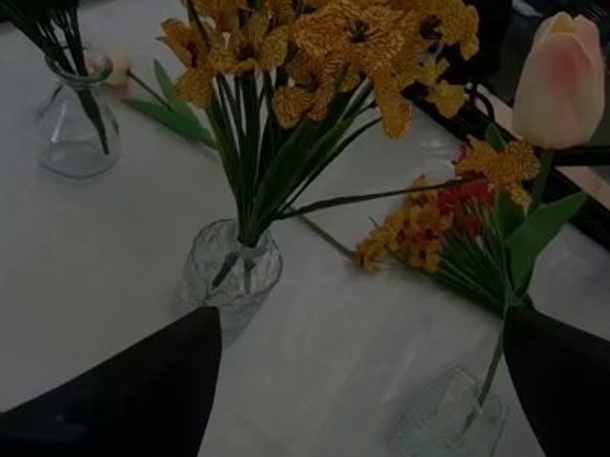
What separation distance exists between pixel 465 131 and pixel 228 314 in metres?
0.485

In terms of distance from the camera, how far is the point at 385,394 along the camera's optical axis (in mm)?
405

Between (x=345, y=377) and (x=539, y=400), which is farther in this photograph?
(x=345, y=377)

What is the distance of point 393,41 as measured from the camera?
166 millimetres

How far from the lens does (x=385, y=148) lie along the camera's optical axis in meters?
0.607

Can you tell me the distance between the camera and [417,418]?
35.6cm

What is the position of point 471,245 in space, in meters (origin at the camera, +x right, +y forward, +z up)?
(0.175, 0.506, -0.018)

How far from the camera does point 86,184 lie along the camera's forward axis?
417 millimetres

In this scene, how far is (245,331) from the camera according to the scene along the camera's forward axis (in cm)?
39.3

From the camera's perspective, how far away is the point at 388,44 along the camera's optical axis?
0.165 m

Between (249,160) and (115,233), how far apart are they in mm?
213

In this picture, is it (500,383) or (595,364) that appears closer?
(595,364)

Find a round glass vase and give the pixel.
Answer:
(77, 115)

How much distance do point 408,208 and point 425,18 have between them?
34.2 centimetres

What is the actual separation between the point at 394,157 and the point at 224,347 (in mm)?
335

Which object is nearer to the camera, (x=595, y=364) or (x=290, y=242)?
(x=595, y=364)

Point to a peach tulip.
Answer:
[559,77]

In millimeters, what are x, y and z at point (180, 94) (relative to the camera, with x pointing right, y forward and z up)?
(-49, 198, 53)

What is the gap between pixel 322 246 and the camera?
47.5 cm
